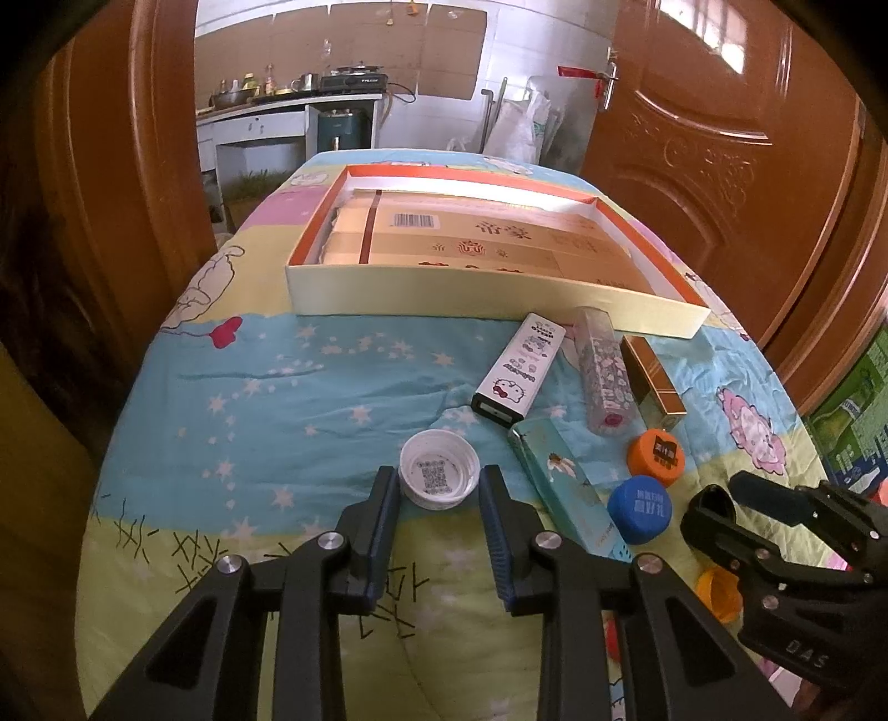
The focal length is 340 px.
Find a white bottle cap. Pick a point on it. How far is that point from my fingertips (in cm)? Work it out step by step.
Where the fingertips would meet: at (440, 476), depth ≈ 13.1 cm
White bottle cap: at (439, 469), depth ≈ 12.8 cm
Forward = object depth - fingertip depth = 12.8 - 13.1 = -0.3 cm
Right of the fingertips ≈ -0.1 cm
Down from the fingertips ≈ -0.4 cm
Straight-line distance = √(forward² + right² + down²) = √((-0.3)² + (-0.1)² + (-0.4)²) = 0.5 cm
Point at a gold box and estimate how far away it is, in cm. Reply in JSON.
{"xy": [661, 406], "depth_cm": 15.2}
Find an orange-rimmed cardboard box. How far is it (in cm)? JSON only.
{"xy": [519, 246], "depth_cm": 25.9}
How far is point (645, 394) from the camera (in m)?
0.163
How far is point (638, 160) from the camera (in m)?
0.651
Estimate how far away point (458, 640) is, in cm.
9.2
